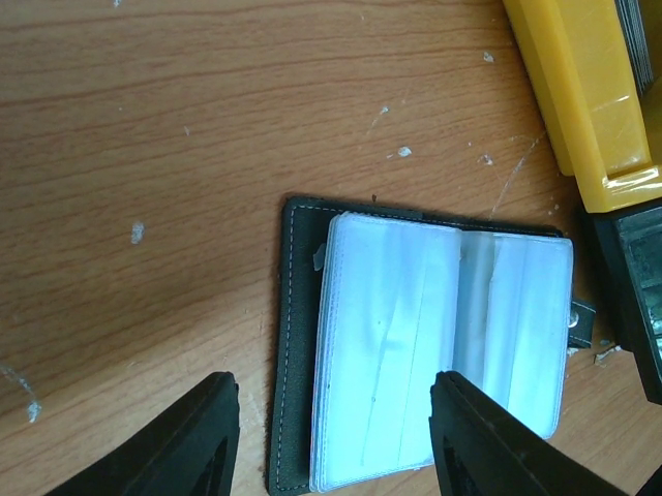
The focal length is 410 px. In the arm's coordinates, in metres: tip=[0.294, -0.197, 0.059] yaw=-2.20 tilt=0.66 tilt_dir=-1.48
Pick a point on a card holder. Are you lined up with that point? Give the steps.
Card holder: at (308, 216)
Spot straight below the gripper: (261, 350)
Error right in the picture ≈ 0.016 m
Error up in the picture ≈ 0.045 m
Picture right, in the arm's axes = (cos(yaw), sin(yaw)) = (cos(-2.20), sin(-2.20)) = (-0.589, -0.808)
Picture up, in the arm's axes = (-sin(yaw), cos(yaw)) = (0.808, -0.589)
Move = error right · picture right + error up · picture up = 0.016 · (-0.589, -0.808) + 0.045 · (0.808, -0.589) = (0.027, -0.039) m
New position = tip + move = (0.294, -0.197) + (0.027, -0.039) = (0.321, -0.236) m
Length of the move = √(0.027² + (-0.039)²) = 0.047 m
Lined up (within 0.02 m)? 0.047 ≥ 0.02, so no
